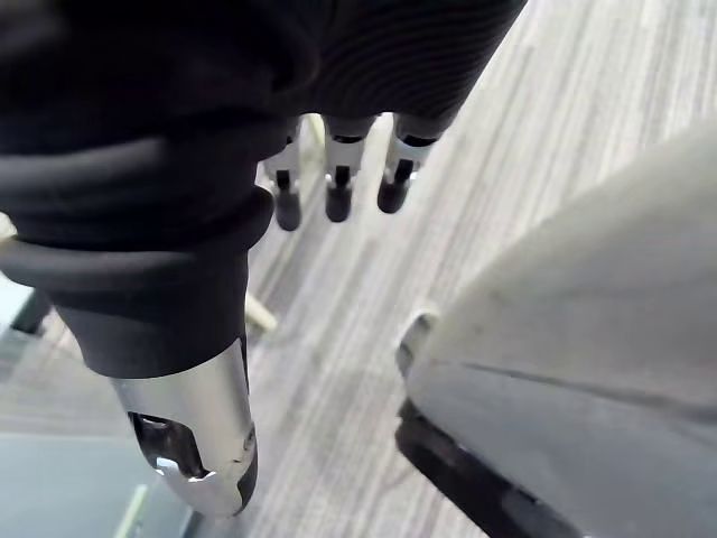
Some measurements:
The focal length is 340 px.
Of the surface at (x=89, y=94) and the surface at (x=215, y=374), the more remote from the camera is the surface at (x=215, y=374).
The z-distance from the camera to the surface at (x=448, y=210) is fifty-eight centimetres.
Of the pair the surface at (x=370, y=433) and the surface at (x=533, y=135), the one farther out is the surface at (x=533, y=135).
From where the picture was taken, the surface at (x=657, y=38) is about fifty-eight centimetres away.
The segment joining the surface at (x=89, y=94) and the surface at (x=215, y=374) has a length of five centimetres.
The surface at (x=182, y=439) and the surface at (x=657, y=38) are ninety centimetres apart.
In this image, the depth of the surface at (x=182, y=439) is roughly seven centimetres.
